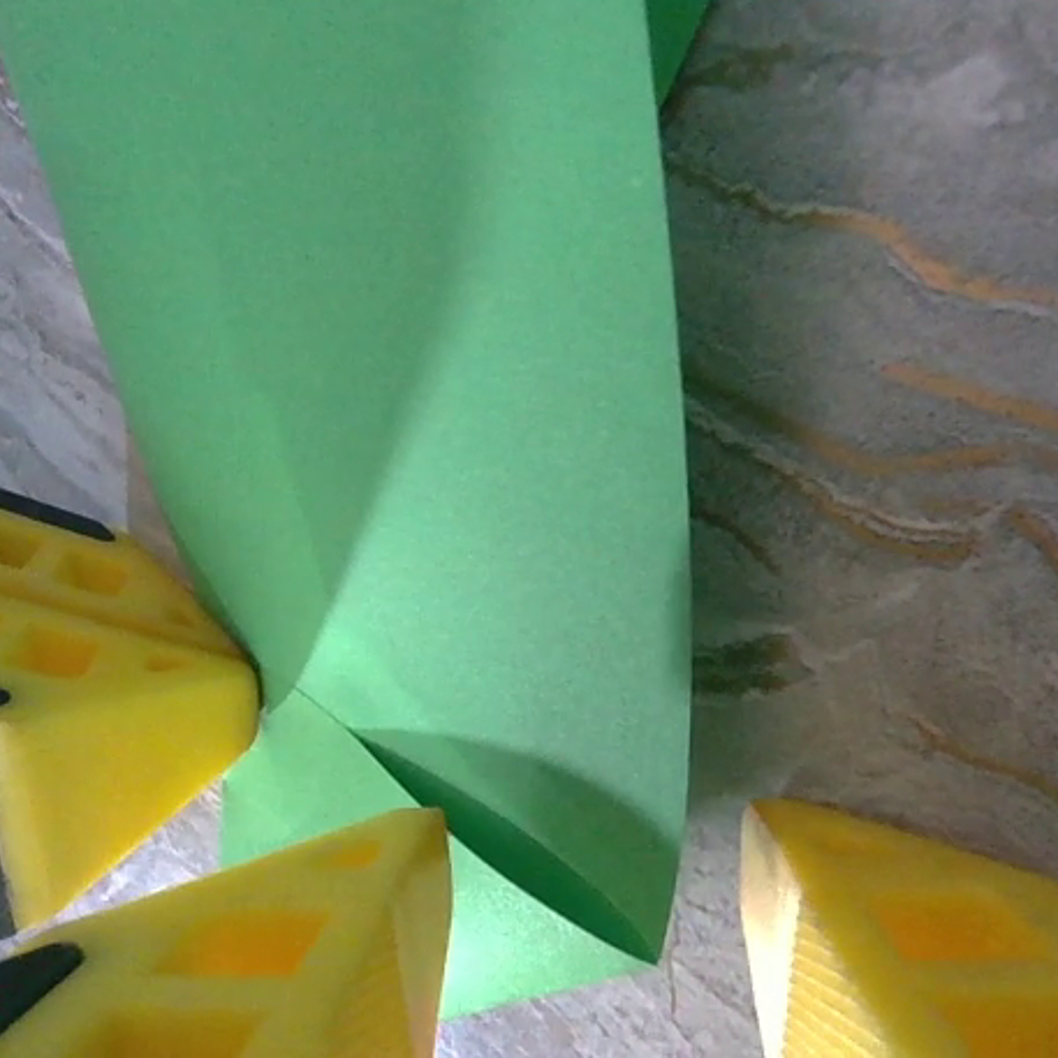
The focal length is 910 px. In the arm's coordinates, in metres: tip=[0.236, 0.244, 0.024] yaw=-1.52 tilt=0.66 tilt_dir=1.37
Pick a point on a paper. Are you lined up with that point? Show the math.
Paper: at (355, 177)
Where the gripper would land if it went straight down: (621, 823)
Gap right in the image ≈ -0.029 m
Gap up in the image ≈ 0.067 m
Image right, in the arm's axes = (cos(yaw), sin(yaw)) = (cos(-1.52), sin(-1.52)) = (0.051, -0.999)
Image up, in the arm's axes = (-sin(yaw), cos(yaw)) = (0.999, 0.051)
Move = gap right · image right + gap up · image up = -0.029 · (0.051, -0.999) + 0.067 · (0.999, 0.051) = (0.065, 0.032) m
New position = tip + move = (0.236, 0.244) + (0.065, 0.032) = (0.301, 0.276) m
Length of the move = √(0.065² + 0.032²) = 0.072 m
Lined up (within 0.02 m)? 0.072 ≥ 0.02, so no
